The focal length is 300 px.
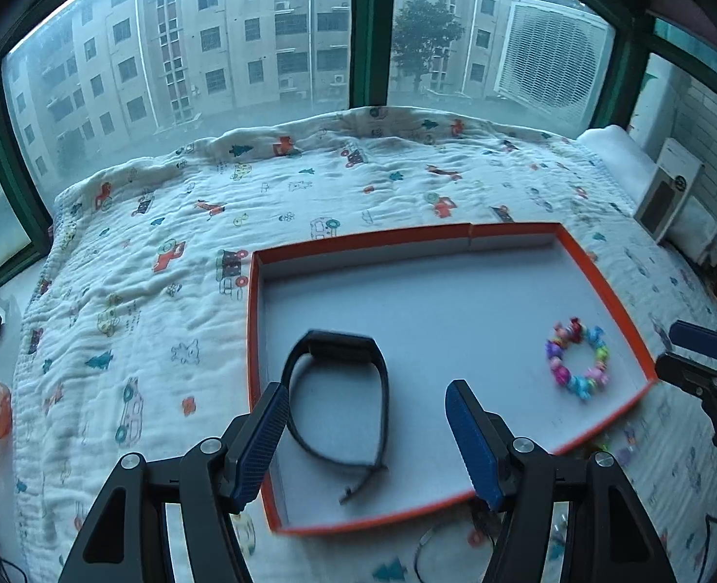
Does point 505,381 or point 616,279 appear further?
point 616,279

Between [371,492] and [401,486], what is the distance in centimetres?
1.7

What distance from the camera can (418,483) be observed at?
0.465 ft

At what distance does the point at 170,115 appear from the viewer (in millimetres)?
310

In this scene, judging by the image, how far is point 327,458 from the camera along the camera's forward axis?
14.6cm

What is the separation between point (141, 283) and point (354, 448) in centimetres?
23.6

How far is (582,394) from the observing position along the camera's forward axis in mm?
163

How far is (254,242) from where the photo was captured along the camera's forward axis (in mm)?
260

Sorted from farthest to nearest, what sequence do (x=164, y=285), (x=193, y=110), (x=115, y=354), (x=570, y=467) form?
(x=193, y=110), (x=164, y=285), (x=115, y=354), (x=570, y=467)

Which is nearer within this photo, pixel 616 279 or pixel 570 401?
pixel 570 401

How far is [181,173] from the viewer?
32.7 cm

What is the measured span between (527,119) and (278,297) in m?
0.600

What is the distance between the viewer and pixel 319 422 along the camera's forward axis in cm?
16.6

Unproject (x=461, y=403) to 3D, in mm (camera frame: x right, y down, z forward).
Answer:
(34, 37, 90)

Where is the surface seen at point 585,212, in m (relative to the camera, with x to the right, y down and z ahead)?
(0.324, -0.118, 0.327)

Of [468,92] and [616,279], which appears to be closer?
[616,279]

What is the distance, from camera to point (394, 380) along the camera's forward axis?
0.183m

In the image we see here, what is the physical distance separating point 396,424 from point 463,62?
0.524m

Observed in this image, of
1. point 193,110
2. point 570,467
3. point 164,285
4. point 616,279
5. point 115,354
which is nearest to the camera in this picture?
point 570,467

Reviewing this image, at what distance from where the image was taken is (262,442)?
0.272ft

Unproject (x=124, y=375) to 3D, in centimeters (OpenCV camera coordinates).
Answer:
(-18.5, 6.3, 17.6)

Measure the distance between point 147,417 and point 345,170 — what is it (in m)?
0.322

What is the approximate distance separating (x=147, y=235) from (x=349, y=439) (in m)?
0.294
